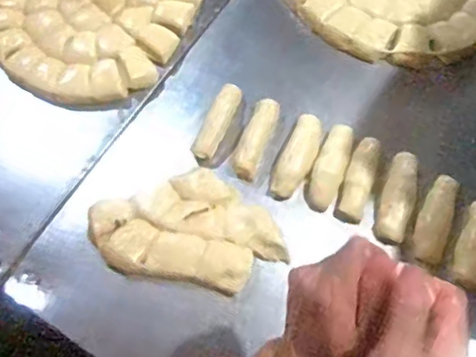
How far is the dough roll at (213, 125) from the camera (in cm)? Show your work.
Edges: (237, 86), (197, 162)
True size ≈ 10.7 cm
Size in pixels = √((237 − 197)² + (162 − 86)²) = 86 px
Focal length ≈ 560 px
Distance from the camera = focal length × true size ÷ size in pixels = 560 × 10.7 ÷ 86 = 69.7 cm
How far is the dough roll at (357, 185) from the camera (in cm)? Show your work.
Edges: (372, 137), (347, 223)
True size ≈ 10.3 cm
Size in pixels = √((372 − 347)² + (223 − 137)²) = 90 px
Distance from the camera = focal length × true size ÷ size in pixels = 560 × 10.3 ÷ 90 = 64.1 cm
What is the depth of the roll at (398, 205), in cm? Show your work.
Edges: (411, 153), (383, 242)
True size ≈ 10.6 cm
Size in pixels = √((411 − 383)² + (242 − 153)²) = 93 px
Distance from the camera = focal length × true size ÷ size in pixels = 560 × 10.6 ÷ 93 = 63.8 cm
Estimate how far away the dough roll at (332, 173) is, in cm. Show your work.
Edges: (344, 125), (315, 211)
True size ≈ 10.6 cm
Size in pixels = √((344 − 315)² + (211 − 125)²) = 91 px
Distance from the camera = focal length × true size ÷ size in pixels = 560 × 10.6 ÷ 91 = 65.2 cm
